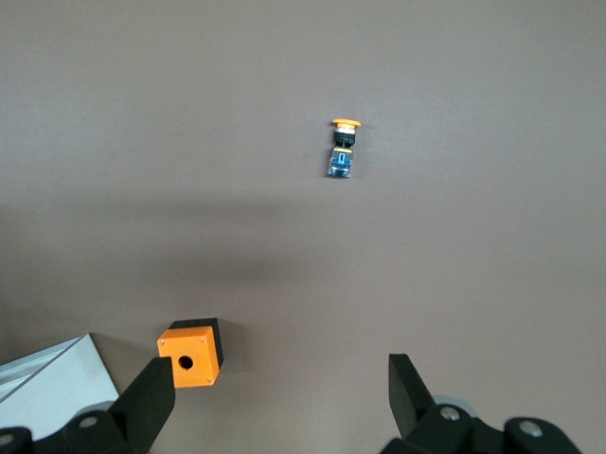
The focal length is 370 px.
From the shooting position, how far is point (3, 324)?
58.5cm

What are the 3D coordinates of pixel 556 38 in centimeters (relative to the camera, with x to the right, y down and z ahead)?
(34.0, -25.8, 49.2)

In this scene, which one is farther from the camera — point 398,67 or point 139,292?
point 139,292

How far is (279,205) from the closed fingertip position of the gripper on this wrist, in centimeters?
39.2

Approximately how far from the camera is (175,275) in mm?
566

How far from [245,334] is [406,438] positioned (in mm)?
515

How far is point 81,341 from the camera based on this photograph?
0.561 meters

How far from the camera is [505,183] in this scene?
530 millimetres

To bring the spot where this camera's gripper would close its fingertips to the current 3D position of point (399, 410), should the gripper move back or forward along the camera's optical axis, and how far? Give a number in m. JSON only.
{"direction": "back", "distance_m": 0.033}

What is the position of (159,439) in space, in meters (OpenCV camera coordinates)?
(-0.250, 0.362, 0.622)

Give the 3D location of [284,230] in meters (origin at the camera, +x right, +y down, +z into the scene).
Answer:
(-0.031, 0.003, 0.550)

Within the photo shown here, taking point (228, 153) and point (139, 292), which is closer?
point (228, 153)

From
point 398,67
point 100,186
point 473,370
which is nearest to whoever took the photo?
point 398,67

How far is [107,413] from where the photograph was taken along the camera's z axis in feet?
0.345

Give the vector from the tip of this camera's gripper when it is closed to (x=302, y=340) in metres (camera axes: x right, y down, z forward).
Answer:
(0.007, 0.118, 0.418)

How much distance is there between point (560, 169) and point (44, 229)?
0.772 m

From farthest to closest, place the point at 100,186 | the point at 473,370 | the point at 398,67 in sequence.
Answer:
the point at 473,370
the point at 100,186
the point at 398,67

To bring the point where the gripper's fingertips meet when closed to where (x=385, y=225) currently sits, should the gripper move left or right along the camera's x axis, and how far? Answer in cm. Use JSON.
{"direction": "right", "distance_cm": 13.1}

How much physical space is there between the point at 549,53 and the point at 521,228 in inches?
9.60

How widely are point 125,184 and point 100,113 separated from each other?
0.347ft

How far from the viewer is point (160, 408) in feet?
0.449

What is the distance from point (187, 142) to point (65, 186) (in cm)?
19.9

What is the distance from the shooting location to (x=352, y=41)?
0.498m

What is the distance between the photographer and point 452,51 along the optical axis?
49.8cm

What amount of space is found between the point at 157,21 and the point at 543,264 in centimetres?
66.0

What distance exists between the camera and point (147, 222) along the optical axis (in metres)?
0.552

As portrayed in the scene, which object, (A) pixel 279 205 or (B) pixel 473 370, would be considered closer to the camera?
(A) pixel 279 205
